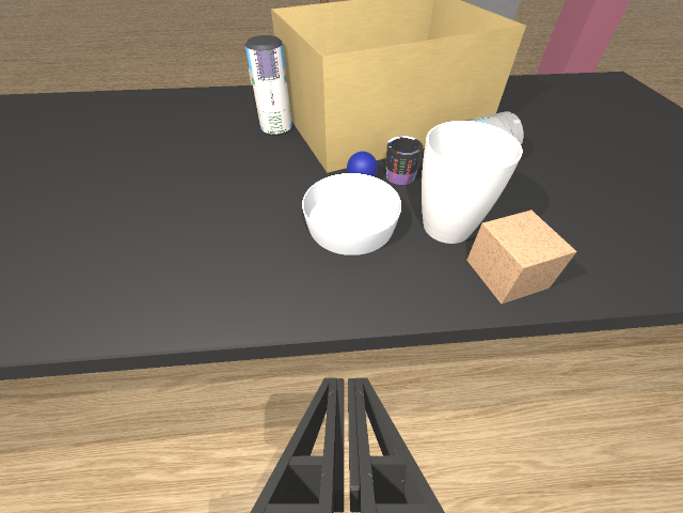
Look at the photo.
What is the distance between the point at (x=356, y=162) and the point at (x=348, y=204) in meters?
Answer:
approx. 0.06 m
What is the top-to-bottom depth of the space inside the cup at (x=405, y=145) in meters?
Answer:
approx. 0.05 m
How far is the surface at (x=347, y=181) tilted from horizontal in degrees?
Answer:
approx. 83°
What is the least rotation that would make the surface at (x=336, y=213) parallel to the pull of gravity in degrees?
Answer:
approx. 90°
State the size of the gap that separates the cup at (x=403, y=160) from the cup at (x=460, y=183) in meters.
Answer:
approx. 0.05 m
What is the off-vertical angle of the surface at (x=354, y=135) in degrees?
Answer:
approx. 0°
